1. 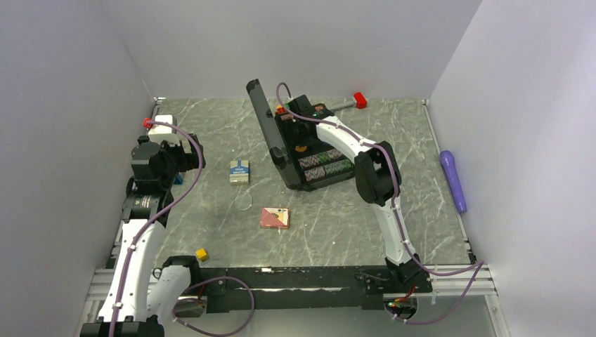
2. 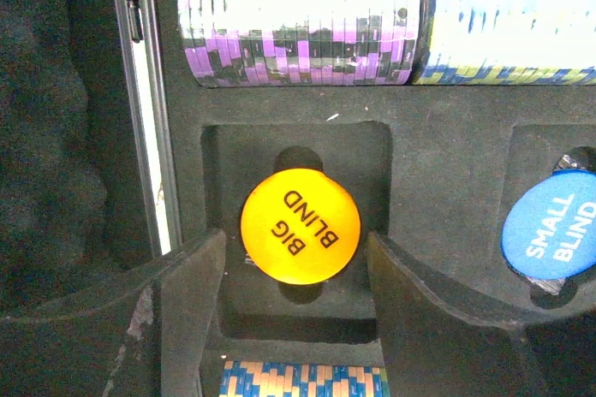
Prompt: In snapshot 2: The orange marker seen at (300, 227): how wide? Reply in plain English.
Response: Approximately 49mm.

